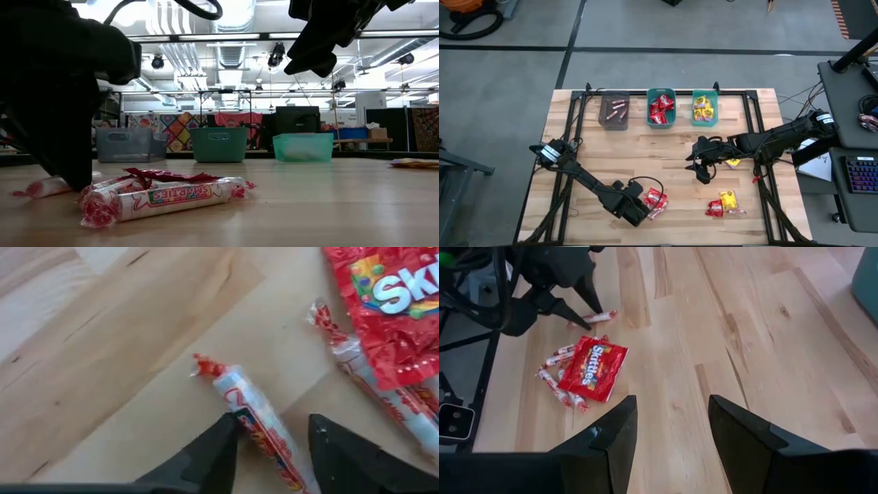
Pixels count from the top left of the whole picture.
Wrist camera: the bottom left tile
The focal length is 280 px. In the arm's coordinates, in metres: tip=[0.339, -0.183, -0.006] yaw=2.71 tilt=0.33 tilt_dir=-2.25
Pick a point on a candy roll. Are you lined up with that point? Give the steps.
Candy roll: at (262, 438)
Where the gripper would land: (273, 425)
Offset right in the image ≈ -0.005 m
Offset up in the image ≈ -0.003 m
Image right, in the arm's axes = (cos(yaw), sin(yaw)) = (cos(2.71), sin(2.71)) = (-0.908, 0.418)
Image up, in the arm's axes = (-sin(yaw), cos(yaw)) = (-0.418, -0.908)
Move = offset right × image right + offset up × image up = -0.005 × (-0.908, 0.418) + (-0.003) × (-0.418, -0.908) = (0.006, 0.001) m
Goal = tip + move = (0.339, -0.183) + (0.006, 0.001) = (0.345, -0.182) m
Length of the move = √(0.006² + 0.001²) = 0.006 m
Lined up (within 0.02 m)? 0.006 < 0.02, so yes
